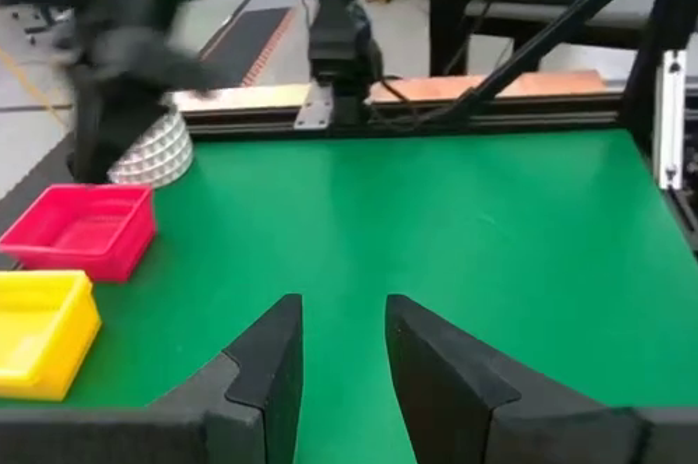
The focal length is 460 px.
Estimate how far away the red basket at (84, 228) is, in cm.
53.8
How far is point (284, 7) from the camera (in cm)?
358.3
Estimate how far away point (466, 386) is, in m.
0.06
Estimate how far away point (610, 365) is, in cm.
35.8
